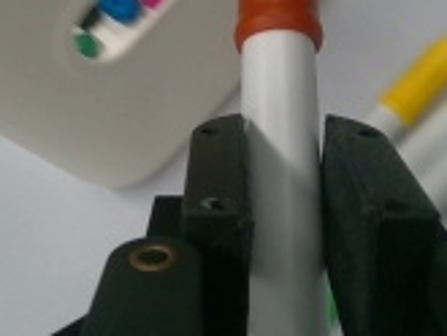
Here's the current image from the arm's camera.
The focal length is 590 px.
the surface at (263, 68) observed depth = 10.0 cm.
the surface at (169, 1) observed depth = 21.0 cm.
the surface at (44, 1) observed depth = 17.1 cm.
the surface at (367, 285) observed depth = 7.4 cm.
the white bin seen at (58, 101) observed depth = 20.5 cm.
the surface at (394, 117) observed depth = 24.3 cm.
